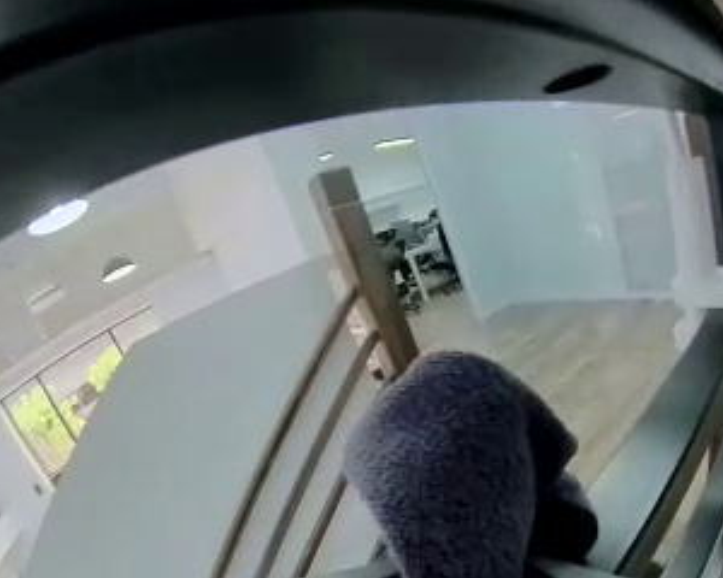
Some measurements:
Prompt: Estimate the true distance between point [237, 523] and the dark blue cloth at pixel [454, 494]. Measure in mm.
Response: Straight line: 1632 millimetres.

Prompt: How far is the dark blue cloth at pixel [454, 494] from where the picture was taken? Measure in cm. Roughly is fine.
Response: Roughly 7 centimetres from the viewpoint.

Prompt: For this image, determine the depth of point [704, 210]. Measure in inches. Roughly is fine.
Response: It's about 8 inches away.

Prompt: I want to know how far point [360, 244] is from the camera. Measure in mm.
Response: Maybe 1550 millimetres.

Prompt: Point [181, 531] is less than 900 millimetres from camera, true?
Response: no

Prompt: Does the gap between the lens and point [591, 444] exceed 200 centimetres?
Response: no

